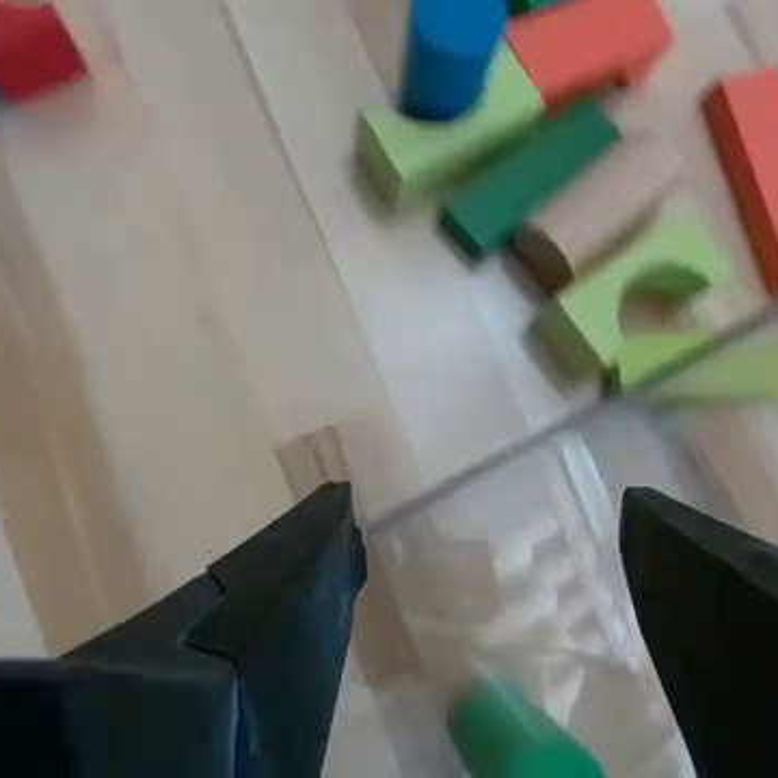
Q1. the move, not forward, that aims the claw at the green cylinder at pixel (x=511, y=731)?
a: right 0.011 m, then up 0.099 m b: right 0.011 m, then down 0.099 m
A1. b

Q2. how far till the fingertips are even with the green cylinder at pixel (x=511, y=731)
a: 0.053 m b: 0.137 m c: 0.085 m
A2. a

